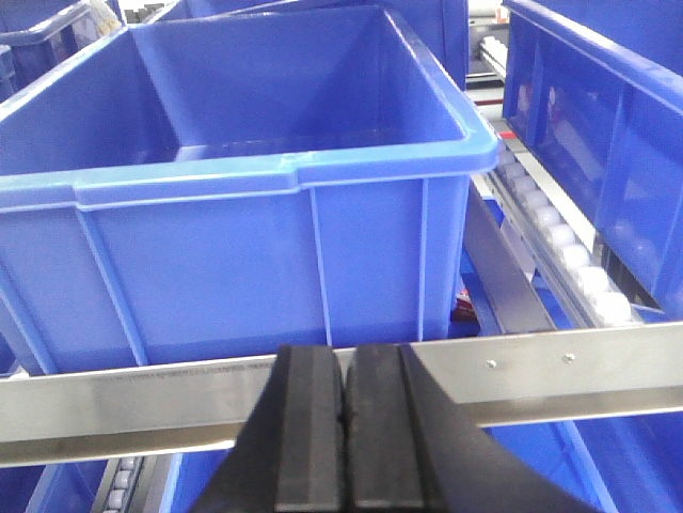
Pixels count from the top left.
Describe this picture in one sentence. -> A dark gripper points toward an empty blue plastic bin on a metal rack, with more blue bins around it and a track of white rollers to the right.
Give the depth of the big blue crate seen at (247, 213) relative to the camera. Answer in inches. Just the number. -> 12.5
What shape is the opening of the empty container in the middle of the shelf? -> Roughly rectangular
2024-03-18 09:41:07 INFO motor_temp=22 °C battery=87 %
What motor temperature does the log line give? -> The log line gives a motor temperature of 22 °C.
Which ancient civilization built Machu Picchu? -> The Inca
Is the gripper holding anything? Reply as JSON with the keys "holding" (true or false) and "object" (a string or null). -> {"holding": false, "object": null}
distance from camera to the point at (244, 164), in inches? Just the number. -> 11.8
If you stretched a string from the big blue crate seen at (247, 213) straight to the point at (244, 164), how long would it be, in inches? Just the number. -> 1.3
